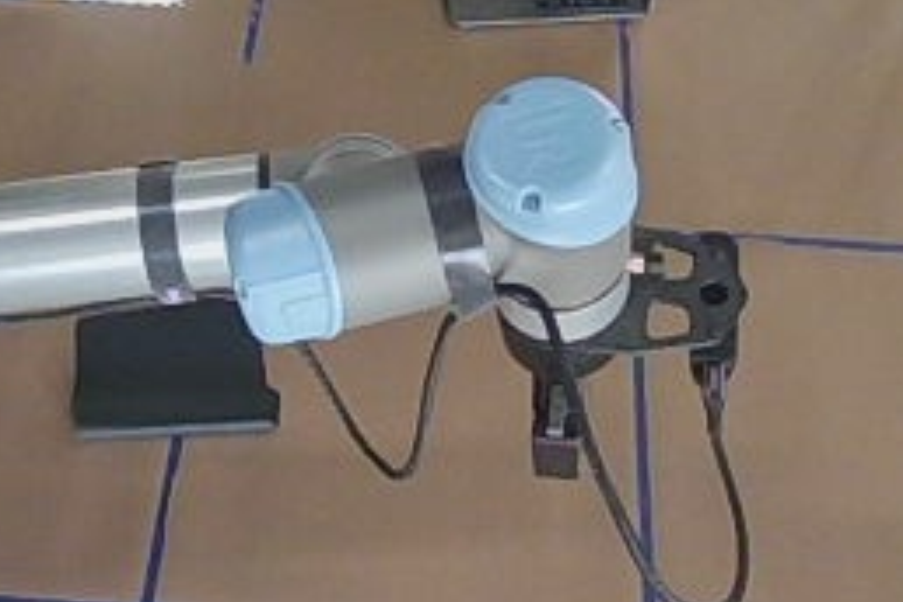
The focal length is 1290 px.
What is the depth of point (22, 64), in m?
1.361
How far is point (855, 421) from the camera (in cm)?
112.2
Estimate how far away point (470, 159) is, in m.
0.600
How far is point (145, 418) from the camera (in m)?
1.106
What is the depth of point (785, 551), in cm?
105.5
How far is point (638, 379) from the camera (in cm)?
114.5
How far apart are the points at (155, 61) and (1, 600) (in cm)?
58.6
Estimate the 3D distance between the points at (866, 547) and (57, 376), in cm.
70.3
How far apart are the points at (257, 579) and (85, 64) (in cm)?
59.8
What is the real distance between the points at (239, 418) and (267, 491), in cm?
6.9
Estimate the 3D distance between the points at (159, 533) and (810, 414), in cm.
56.5
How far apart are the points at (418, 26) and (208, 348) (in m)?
0.449
